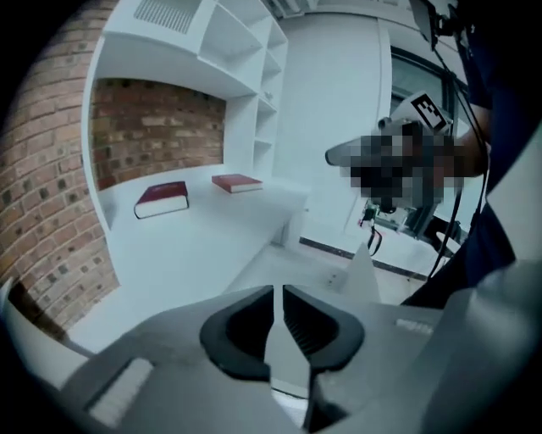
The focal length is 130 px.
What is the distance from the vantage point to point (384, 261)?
1.20 m

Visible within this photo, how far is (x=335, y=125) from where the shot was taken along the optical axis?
861 millimetres

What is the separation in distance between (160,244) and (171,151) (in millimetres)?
585

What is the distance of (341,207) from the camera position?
1175 millimetres

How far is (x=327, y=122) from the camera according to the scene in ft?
2.88

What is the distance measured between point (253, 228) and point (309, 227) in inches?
46.50

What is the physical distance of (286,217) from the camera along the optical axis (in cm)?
36.4

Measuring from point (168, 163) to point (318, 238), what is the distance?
1479 mm

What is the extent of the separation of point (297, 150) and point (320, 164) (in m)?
0.24

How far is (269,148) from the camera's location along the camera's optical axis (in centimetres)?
87.5

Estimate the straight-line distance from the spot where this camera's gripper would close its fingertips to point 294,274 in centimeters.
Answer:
32.1

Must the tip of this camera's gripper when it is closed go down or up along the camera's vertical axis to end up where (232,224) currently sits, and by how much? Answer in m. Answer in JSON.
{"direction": "up", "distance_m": 0.044}

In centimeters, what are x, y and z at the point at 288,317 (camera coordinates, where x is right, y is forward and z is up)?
(1.3, 9.5, -8.5)

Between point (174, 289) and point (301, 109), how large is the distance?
1359mm

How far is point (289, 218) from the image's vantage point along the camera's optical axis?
36.2cm

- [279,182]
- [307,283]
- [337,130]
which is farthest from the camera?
[337,130]

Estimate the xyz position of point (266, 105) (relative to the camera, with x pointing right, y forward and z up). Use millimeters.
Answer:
(-44, 634, 711)

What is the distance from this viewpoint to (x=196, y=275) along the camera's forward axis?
16.4 centimetres

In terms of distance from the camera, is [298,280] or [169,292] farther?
[298,280]

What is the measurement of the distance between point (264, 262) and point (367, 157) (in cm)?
39.4

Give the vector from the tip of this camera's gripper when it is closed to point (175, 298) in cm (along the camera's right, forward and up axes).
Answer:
(-13.4, 1.6, -4.8)

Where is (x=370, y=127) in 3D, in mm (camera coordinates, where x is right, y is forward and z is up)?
(805, 767, 769)

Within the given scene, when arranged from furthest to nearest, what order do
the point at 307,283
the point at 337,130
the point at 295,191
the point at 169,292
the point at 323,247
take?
the point at 323,247
the point at 337,130
the point at 295,191
the point at 307,283
the point at 169,292

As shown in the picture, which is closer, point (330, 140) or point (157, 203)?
point (157, 203)

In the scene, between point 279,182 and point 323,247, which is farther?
point 323,247

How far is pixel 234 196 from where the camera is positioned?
0.47 m

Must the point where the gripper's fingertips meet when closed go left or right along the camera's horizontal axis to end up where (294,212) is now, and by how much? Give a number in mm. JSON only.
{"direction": "right", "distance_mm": 59}
